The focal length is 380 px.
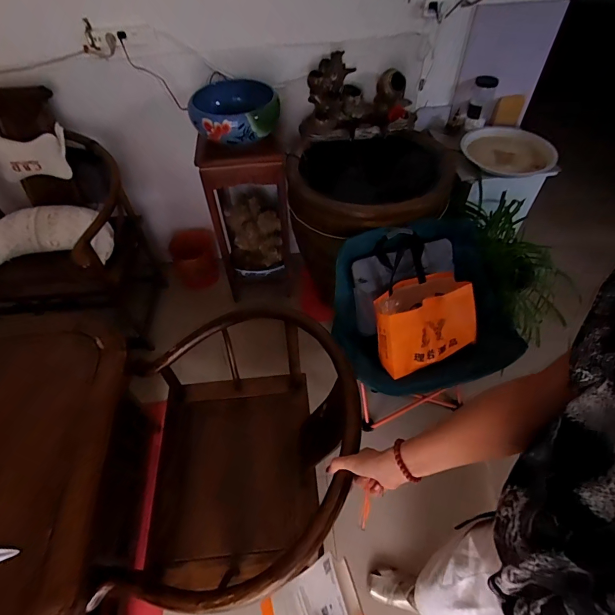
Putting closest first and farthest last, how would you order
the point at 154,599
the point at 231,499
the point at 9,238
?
the point at 154,599, the point at 231,499, the point at 9,238

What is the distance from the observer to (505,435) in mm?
493

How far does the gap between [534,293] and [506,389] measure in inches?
41.36

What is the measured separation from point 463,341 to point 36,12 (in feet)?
6.347

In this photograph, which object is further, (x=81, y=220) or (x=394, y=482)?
(x=81, y=220)

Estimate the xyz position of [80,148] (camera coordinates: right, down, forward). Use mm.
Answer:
(-953, -667, 1599)

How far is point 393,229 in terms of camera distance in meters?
1.313

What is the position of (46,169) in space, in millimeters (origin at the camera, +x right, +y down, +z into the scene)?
(-1055, -559, 1536)

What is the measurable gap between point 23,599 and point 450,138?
201.5cm

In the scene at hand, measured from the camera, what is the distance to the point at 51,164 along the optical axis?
1542 millimetres

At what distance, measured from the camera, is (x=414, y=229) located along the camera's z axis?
1.328 metres

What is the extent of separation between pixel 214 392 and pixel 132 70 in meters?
1.338

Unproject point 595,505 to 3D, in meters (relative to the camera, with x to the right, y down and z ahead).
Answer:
(0.193, 0.133, 0.254)

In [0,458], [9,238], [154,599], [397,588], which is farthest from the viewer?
[9,238]

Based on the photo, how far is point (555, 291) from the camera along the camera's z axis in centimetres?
135.7

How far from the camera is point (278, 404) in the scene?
1198mm

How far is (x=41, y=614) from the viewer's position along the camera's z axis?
62.4 centimetres

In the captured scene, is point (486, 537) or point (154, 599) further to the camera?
point (154, 599)

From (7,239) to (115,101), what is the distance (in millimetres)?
772

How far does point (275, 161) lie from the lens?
1453 millimetres

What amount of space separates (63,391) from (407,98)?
1663mm

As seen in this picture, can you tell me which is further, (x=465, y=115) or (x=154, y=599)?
(x=465, y=115)

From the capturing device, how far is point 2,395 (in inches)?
36.04
